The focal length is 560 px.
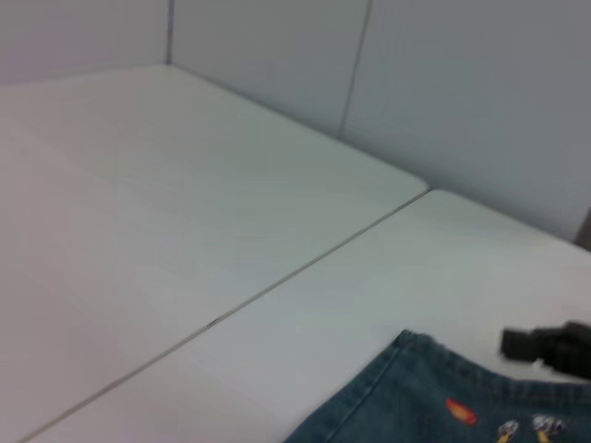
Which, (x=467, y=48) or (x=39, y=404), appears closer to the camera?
(x=39, y=404)

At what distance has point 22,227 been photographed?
0.57 m

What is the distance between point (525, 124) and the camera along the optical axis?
0.75m

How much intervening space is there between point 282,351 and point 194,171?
1.086 ft

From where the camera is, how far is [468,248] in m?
0.69

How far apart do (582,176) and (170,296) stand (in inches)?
21.50

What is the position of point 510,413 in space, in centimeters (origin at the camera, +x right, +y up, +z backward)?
(18.0, -15.5, -46.3)

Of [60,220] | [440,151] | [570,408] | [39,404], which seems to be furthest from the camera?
[440,151]

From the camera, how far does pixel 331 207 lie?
0.72 meters

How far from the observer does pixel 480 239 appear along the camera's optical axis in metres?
0.71

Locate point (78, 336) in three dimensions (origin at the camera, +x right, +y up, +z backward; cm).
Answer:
(-17.1, -9.1, -45.8)

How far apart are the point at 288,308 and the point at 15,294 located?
23.9cm

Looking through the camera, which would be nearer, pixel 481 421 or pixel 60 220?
pixel 481 421

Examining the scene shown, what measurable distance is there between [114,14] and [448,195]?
0.61m

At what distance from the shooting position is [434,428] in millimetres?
435

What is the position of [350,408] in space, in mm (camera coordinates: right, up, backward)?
(47, -143, -437)

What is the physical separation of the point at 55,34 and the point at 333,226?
0.55 metres

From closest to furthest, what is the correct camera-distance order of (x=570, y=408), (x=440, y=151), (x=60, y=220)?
(x=570, y=408), (x=60, y=220), (x=440, y=151)

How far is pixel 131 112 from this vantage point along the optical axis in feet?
2.84

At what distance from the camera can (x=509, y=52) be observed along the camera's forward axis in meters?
0.72

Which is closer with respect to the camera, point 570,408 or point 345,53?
point 570,408

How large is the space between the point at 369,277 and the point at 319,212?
13.3cm

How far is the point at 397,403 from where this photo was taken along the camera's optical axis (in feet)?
1.47
